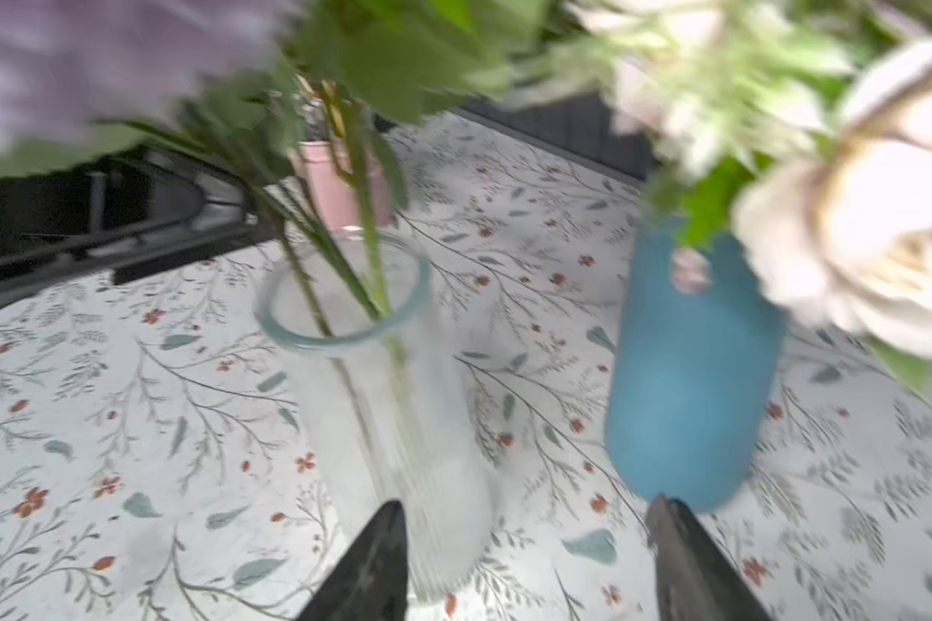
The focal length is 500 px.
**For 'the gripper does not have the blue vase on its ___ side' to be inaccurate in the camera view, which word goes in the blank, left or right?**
right

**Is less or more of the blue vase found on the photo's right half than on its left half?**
more

